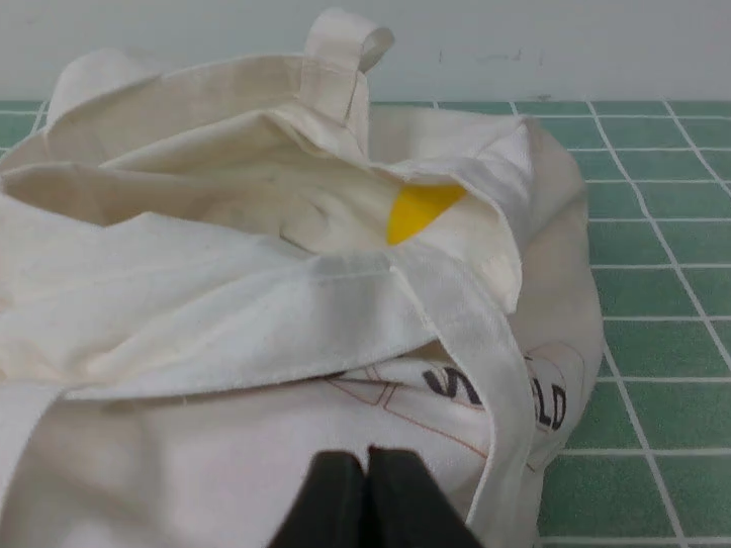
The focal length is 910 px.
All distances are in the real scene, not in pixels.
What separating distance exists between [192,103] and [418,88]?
0.936 feet

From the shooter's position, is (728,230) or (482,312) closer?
(482,312)

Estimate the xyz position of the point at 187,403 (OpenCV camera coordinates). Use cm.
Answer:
(-4.8, 3.5, 24.6)

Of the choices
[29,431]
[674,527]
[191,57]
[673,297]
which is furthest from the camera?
[191,57]

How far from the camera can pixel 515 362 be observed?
0.257 m

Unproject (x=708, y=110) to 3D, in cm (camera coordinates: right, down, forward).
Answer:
(23.3, -11.2, 64.2)

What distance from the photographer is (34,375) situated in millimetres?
263

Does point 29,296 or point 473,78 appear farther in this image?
point 473,78

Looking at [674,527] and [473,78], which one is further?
[473,78]

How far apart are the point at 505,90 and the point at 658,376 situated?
0.975 ft

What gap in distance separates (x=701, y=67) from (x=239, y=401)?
50.8 cm

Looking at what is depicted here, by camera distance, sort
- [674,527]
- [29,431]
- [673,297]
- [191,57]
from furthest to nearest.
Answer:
1. [191,57]
2. [673,297]
3. [674,527]
4. [29,431]

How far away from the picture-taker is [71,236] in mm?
273

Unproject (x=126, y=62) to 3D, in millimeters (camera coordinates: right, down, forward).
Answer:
(-105, -93, 398)

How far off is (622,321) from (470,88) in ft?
0.853

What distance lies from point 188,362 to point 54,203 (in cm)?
11.6

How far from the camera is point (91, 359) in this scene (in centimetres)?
25.7

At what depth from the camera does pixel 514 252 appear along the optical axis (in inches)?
11.31

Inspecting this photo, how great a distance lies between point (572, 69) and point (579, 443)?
346mm

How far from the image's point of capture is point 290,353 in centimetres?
24.4

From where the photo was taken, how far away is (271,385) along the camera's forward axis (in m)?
0.249

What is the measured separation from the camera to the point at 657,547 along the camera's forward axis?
1.079 feet

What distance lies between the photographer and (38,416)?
0.731 feet
